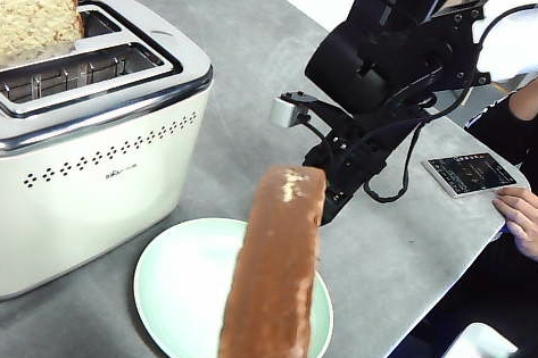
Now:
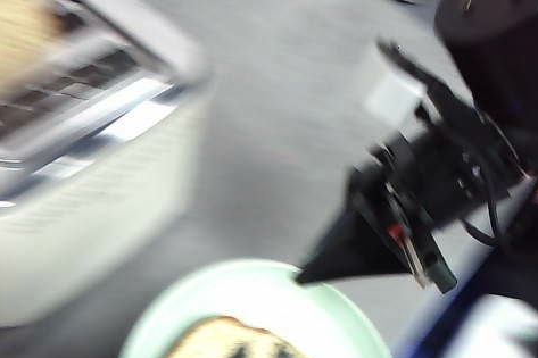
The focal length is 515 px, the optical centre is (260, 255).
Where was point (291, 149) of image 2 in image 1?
hidden
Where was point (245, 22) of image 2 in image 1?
[243, 65]
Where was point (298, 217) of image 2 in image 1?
hidden
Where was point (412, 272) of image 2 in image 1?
moved
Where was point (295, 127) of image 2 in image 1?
[284, 156]
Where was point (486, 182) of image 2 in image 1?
moved
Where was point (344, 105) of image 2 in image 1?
hidden
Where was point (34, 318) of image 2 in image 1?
[23, 292]
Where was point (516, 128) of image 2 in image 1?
moved
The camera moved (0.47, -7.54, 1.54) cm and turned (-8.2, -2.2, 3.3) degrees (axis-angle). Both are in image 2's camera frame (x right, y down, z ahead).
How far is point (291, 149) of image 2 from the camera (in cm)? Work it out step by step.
In image 1: hidden, so can't triangulate
Estimated depth ≈ 65.6 cm
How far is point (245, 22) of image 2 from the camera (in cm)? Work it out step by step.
In image 1: (243, 65)
Lens distortion: small
Without the rotation = (243, 65) rotated by (8.2, 2.2, -3.3) degrees = (248, -23)
Parallax in y = -23 − 22 = -45 px
Pixels from centre = -23 − 255 = -278 px
Depth = (focal length × move down − pixels from centre × move ahead) ÷ parallax = (515 × (-7.54) − (-278) × 1.54) ÷ (-45) = (-3883.1 − (-428.12)) ÷ (-45) = -3454.98 ÷ (-45) = 76.8 cm
